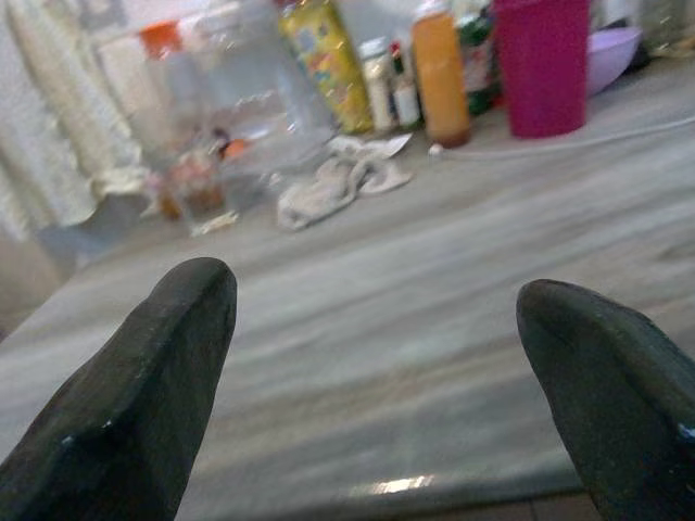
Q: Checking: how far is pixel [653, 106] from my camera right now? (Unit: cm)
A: I'd estimate 50 cm.
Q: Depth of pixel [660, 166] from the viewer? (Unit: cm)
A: Depth: 38 cm.
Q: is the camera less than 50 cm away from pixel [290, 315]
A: yes
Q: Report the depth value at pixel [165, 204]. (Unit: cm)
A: I'd estimate 59 cm.
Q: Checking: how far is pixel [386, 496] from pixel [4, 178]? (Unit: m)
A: 0.90 m or so.
